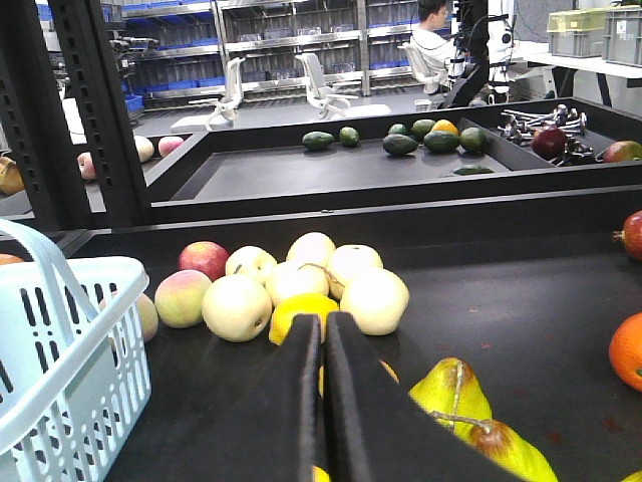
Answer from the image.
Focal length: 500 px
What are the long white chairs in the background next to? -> Metal shelving racks
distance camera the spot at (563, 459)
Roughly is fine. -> 42 cm
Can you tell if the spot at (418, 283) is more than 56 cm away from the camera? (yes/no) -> Yes
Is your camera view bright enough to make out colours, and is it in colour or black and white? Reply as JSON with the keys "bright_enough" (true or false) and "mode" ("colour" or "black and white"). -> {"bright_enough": true, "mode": "colour"}
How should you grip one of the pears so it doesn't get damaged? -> Gently, to avoid bruising it
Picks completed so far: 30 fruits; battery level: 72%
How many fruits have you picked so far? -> 30 fruits
